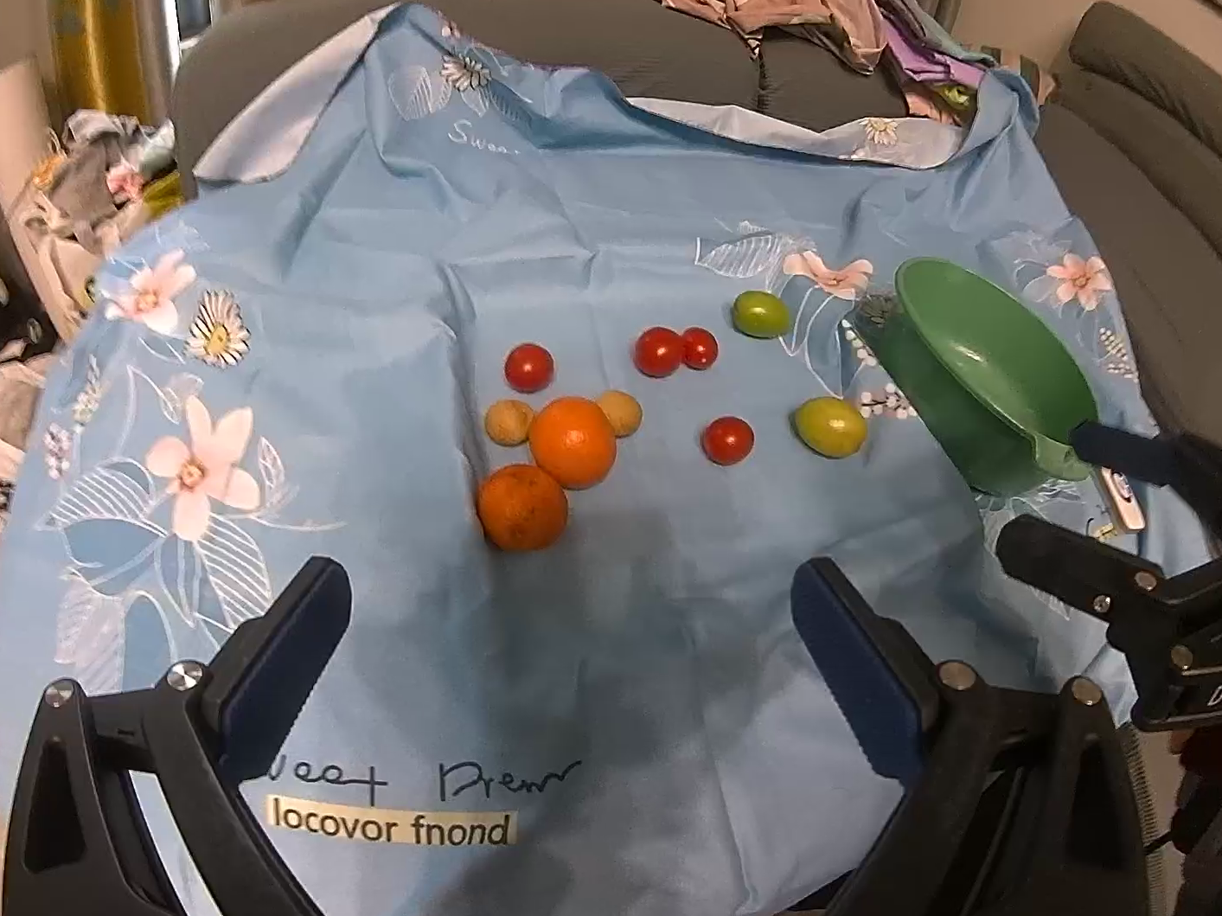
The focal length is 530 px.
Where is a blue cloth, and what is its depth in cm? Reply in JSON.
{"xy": [421, 262], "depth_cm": 33.6}
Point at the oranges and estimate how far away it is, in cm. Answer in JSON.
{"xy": [574, 441], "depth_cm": 25.3}
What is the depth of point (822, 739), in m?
0.18
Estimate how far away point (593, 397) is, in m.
0.32
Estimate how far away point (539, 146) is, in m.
0.56
